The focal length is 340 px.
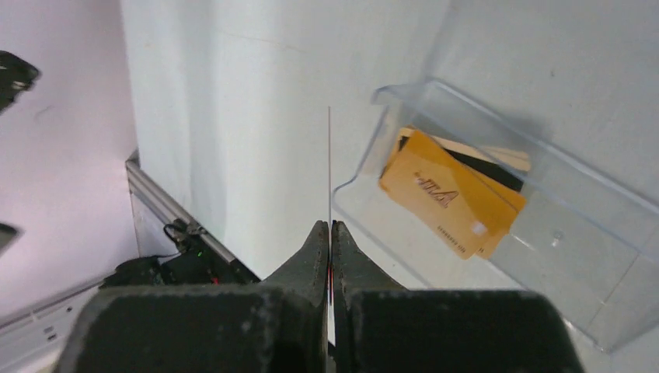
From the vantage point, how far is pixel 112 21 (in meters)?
0.56

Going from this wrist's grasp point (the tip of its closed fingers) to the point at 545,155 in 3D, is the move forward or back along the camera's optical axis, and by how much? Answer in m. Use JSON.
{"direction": "forward", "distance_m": 0.052}

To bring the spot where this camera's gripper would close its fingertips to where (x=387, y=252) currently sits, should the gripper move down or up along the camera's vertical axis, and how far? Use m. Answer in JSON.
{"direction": "down", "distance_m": 0.041}

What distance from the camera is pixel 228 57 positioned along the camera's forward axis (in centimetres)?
37.2

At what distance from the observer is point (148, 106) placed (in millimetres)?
547

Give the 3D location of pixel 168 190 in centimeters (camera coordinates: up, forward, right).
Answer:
(-0.5, 59.0, -29.0)

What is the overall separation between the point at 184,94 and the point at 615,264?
48.8 centimetres

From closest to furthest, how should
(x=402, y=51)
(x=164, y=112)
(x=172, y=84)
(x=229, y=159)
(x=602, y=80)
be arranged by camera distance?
1. (x=602, y=80)
2. (x=402, y=51)
3. (x=229, y=159)
4. (x=172, y=84)
5. (x=164, y=112)

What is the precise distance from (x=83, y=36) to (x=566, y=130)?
2.218ft

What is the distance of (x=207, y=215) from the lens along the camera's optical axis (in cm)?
51.8

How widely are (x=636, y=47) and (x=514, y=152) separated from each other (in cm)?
7.5

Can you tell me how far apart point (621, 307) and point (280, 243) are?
0.32 meters

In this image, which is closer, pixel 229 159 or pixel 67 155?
pixel 229 159

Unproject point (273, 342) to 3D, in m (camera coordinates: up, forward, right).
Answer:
(-0.015, 0.031, -0.005)

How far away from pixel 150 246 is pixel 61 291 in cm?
21.5

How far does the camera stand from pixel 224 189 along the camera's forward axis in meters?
0.46

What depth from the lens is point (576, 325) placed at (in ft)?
0.71

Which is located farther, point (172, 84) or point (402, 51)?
point (172, 84)

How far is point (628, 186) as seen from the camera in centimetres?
18.0

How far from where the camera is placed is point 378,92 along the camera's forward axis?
0.860 ft

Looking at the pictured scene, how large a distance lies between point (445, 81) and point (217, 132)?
1.003ft

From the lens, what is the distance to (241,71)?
366 millimetres

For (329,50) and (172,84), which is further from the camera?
(172,84)

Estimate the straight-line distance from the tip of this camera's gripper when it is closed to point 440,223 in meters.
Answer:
0.12

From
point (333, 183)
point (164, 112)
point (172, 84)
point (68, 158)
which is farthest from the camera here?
point (68, 158)

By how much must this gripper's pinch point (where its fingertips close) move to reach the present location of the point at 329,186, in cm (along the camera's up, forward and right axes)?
(1.9, 17.8, -0.2)

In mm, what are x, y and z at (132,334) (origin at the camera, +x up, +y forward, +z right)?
(-14, 31, -19)
